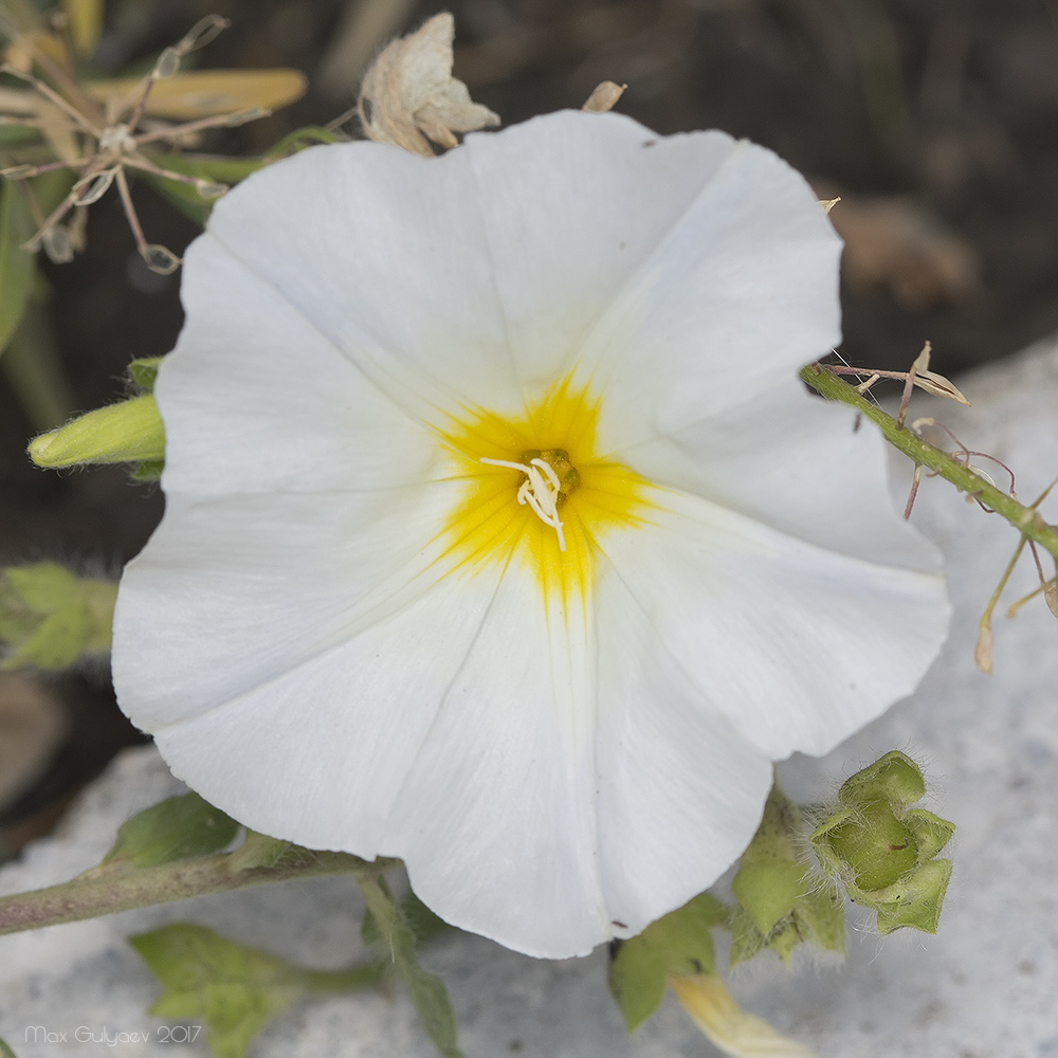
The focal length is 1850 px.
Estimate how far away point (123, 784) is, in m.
0.12
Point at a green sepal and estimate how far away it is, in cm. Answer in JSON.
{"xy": [888, 844], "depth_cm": 8.9}
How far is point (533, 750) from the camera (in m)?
0.09
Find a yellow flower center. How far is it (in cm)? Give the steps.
Position in the image: (540, 491)
Endpoints: (478, 408), (593, 582)
Size in the image = √((593 − 478)² + (582 − 408)²) = 209 px
True size ≈ 1.0 cm
Depth = focal length × true size / size in the image = 1850 × 1.0 / 209 = 8.9 cm
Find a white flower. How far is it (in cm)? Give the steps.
Position in the image: (470, 595)
Endpoints: (508, 944), (527, 125)
Size in the image = √((527 − 508)² + (944 − 125)²) = 819 px
True size ≈ 3.9 cm
Depth = focal length × true size / size in the image = 1850 × 3.9 / 819 = 8.8 cm
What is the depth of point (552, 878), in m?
0.09
